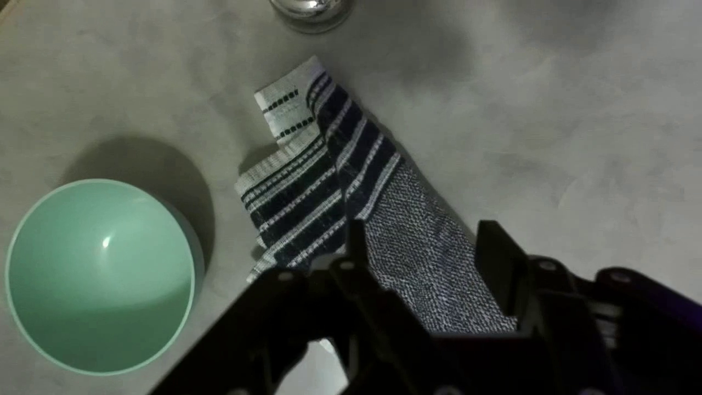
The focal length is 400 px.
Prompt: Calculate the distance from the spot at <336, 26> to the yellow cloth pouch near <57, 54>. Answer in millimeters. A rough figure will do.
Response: yellow cloth pouch not visible

Prompt: The green bowl and the spot at <286, 288>: which of them is farther from the lens?
Response: the green bowl

Prompt: Please give distance of the spot at <229, 343> from the spot at <524, 28>. Answer in millimeters. A rough figure will do.
Response: roughly 376 mm

